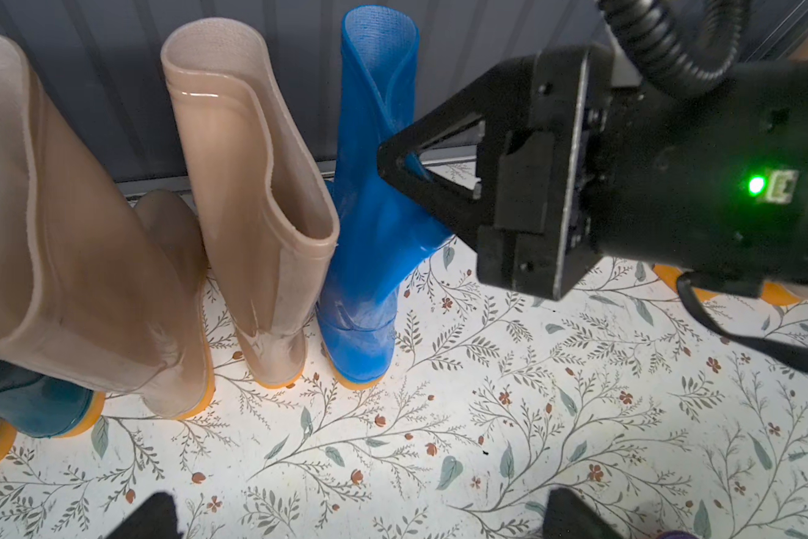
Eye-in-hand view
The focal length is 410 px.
Question: What depth would a depth sensor at the camera report for the bright blue rubber rain boot at <392, 235>, in inches? Roughly is fine. Just the number.
Answer: 8

Question: My fingers need to get to the beige boot at <278, 255>. Left or right, up or down, forward or back, by how much each, in inches? Roughly is fine.
Answer: left: 2 / up: 0 / forward: 5

Question: I need to center on the bright blue rubber rain boot at <392, 235>. Shift left or right?
Answer: right

